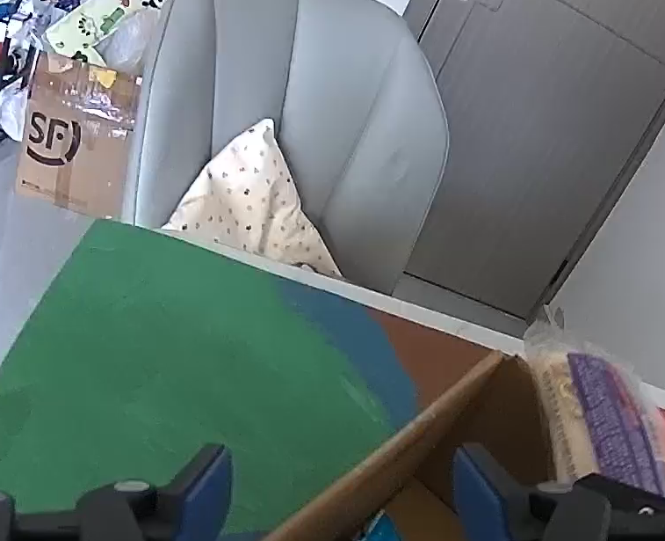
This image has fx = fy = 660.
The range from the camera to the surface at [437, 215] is 209 centimeters.
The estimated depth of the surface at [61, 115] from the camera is 155 centimeters.
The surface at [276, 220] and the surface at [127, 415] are 54 centimeters apart.
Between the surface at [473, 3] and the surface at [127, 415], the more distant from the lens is the surface at [473, 3].
